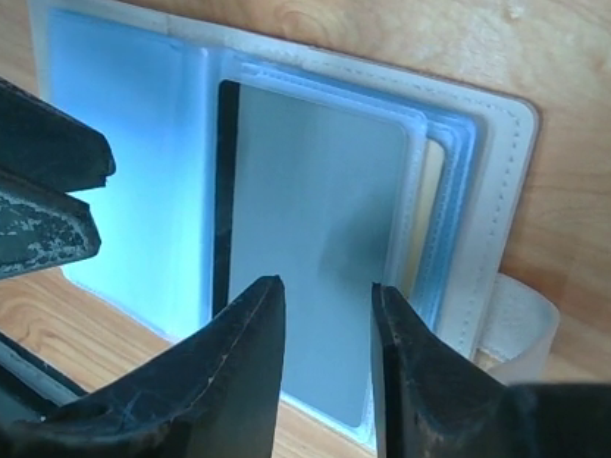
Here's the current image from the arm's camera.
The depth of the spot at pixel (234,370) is 9.2 cm.
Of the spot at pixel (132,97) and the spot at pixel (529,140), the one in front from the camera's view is the spot at pixel (529,140).
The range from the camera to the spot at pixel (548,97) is 12.8 cm.
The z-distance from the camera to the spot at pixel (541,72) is 12.7 cm.
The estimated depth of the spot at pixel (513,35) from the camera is 12.8 cm.
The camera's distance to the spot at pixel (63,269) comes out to 24.0 cm.
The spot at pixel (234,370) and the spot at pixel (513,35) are 8.9 cm apart.
